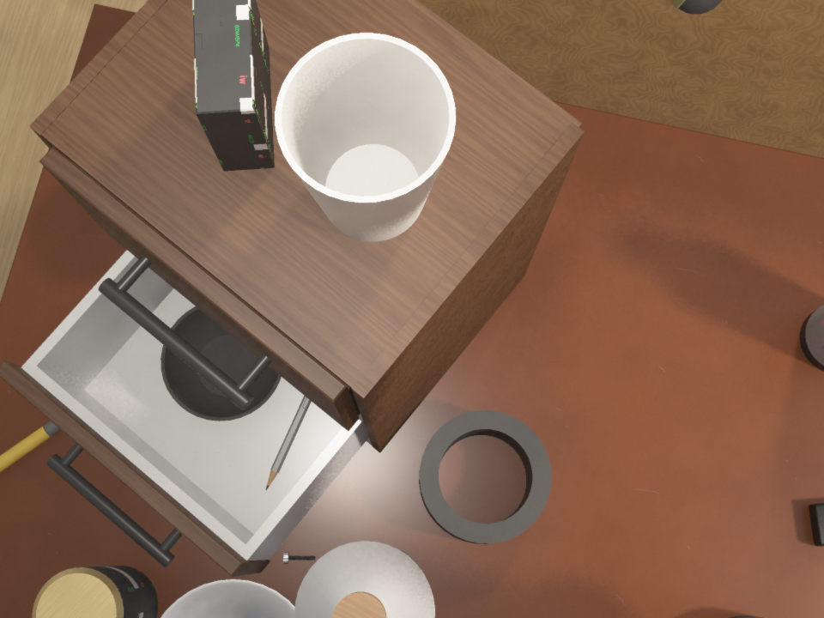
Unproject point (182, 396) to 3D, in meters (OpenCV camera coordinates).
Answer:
(-0.190, 0.073, 0.915)

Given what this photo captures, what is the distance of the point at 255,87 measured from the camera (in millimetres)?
564

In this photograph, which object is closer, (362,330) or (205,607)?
(362,330)

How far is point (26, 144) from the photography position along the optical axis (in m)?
1.899

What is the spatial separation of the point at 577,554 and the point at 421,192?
483 millimetres

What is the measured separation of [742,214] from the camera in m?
0.988

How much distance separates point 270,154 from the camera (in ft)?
2.030

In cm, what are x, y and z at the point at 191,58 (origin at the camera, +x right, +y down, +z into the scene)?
(-13.0, -14.8, 65.1)

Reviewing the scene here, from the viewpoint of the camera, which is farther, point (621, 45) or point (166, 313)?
point (621, 45)

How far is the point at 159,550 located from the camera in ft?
2.734

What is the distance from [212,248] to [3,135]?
143.3cm

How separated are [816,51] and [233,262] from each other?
0.892 metres

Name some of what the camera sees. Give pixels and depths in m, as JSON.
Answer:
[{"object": "bolt", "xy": [298, 558], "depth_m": 0.917}]

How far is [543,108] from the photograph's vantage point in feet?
2.115

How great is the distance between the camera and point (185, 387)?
92.6cm

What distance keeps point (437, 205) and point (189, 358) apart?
0.626 feet

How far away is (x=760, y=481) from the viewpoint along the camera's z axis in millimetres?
937
